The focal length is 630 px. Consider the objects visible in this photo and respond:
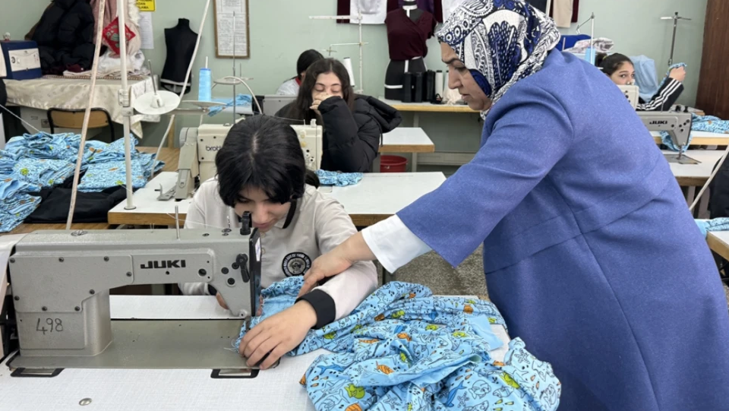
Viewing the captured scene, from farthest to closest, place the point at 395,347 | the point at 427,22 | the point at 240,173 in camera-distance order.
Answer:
the point at 427,22 → the point at 240,173 → the point at 395,347

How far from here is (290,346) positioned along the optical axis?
1.14 meters

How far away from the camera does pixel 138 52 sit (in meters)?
5.41

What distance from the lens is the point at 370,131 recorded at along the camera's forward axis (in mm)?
3052

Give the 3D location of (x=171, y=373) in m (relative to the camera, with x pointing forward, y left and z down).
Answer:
(1.10, 0.34, 0.30)

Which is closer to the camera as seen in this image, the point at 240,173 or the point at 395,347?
the point at 395,347

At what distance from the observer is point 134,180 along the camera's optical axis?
2605mm

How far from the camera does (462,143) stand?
5.92m

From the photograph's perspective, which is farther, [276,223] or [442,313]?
[276,223]

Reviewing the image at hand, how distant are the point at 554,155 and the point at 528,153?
0.17 feet

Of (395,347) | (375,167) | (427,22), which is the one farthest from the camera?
(427,22)

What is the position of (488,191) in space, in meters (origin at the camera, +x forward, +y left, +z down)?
(1.05, -0.21, -0.02)

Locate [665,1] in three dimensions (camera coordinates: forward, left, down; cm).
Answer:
(555, -264, -179)

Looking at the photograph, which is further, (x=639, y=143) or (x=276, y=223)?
(x=276, y=223)

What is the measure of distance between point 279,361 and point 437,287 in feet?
7.45

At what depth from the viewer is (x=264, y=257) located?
1.60m

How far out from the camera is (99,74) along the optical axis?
5036mm

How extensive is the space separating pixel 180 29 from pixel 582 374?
16.6 ft

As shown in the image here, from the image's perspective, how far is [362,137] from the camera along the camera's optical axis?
118 inches

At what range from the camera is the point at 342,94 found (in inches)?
116

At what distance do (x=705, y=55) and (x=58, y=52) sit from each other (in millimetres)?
5635

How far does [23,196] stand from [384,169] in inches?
83.6

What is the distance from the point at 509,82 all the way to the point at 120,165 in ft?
6.79
